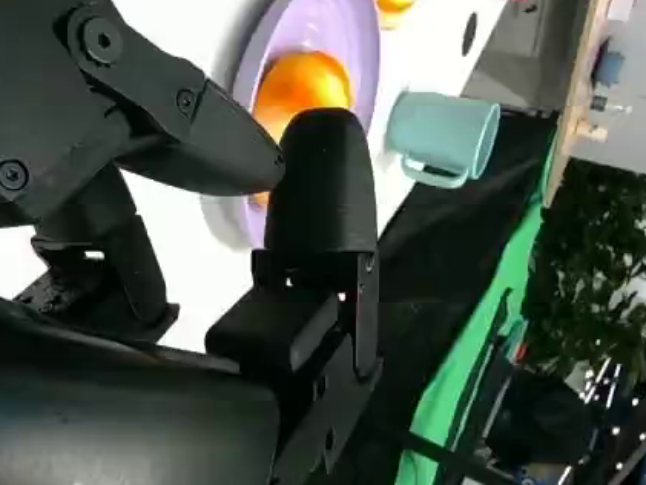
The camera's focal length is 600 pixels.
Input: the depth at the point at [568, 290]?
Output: 392.1 cm
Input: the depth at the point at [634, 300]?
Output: 425.1 cm
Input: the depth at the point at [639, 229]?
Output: 373.5 cm
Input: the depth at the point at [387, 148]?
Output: 64.1 cm
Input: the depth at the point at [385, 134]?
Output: 62.2 cm
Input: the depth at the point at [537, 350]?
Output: 407.1 cm
